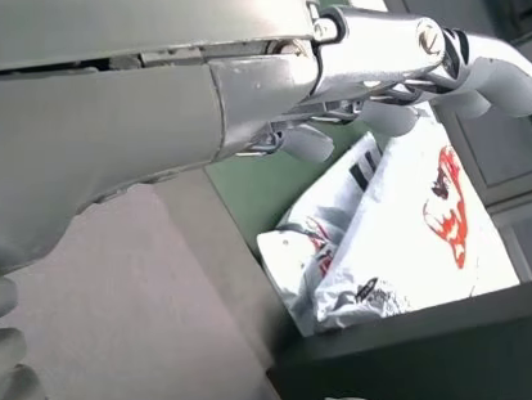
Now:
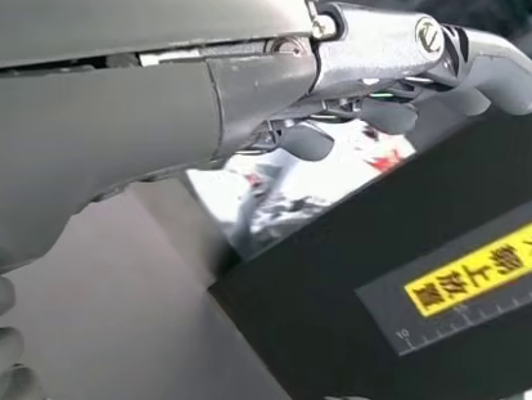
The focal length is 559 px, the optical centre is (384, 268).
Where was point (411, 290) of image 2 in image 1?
out of view
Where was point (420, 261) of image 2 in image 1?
out of view
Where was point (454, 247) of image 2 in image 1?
out of view
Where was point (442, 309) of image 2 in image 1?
out of view
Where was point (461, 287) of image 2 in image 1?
out of view
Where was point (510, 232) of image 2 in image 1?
out of view
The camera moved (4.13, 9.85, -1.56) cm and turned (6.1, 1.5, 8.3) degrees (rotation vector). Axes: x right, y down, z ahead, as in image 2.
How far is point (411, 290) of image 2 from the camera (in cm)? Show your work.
Same point in image 1: out of view, so can't triangulate
Depth ≈ 30.6 cm
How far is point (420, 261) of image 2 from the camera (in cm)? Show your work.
Same point in image 1: out of view, so can't triangulate
Depth ≈ 29.7 cm
